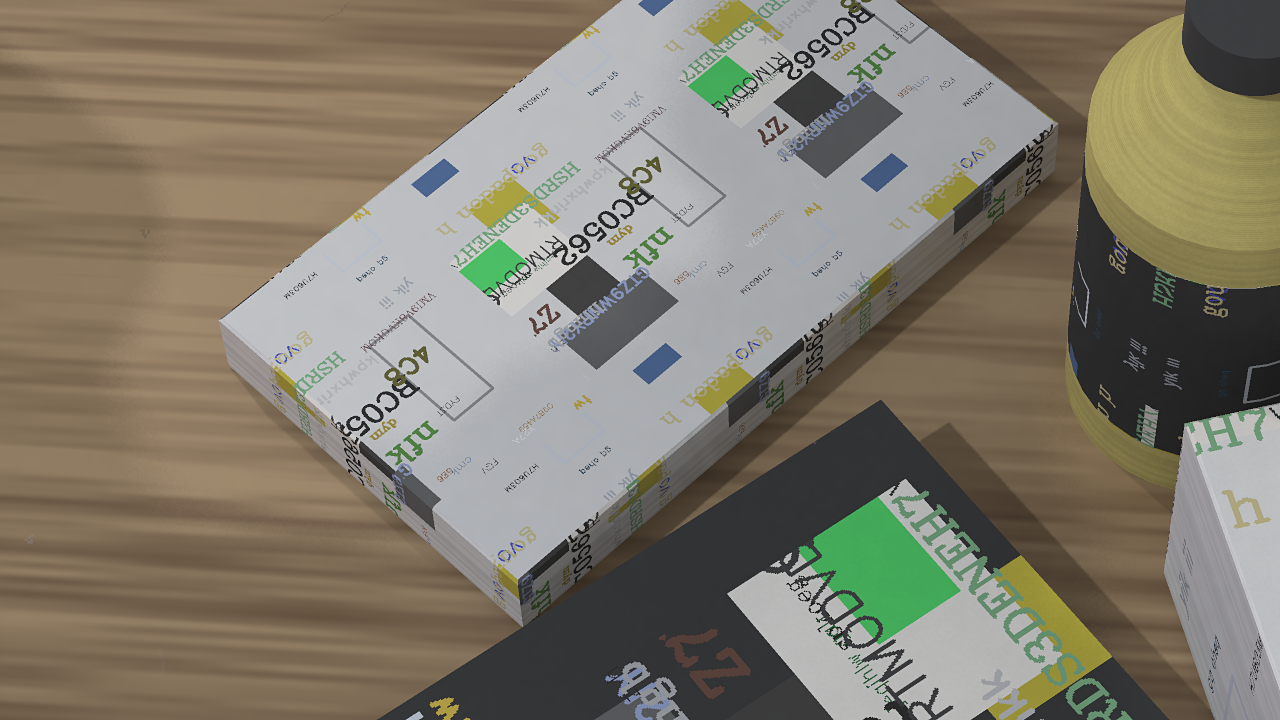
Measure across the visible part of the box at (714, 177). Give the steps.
Physical size ≈ 18.3 cm
Opposite edges: (361, 482), (909, 10)
Size in the image = √((909 - 361)² + (482 - 10)²) = 723 px
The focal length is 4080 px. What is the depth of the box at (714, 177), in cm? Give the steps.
Distance = focal length × physical size / size in the image = 4080 × 18.3 / 723 = 103.3 cm
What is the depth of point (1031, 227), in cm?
100.4
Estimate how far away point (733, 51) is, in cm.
101.0
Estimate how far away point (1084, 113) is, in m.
1.022
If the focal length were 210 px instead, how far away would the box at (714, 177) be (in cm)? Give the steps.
Distance = focal length × physical size / size in the image = 210 × 18.3 / 723 = 5.3 cm
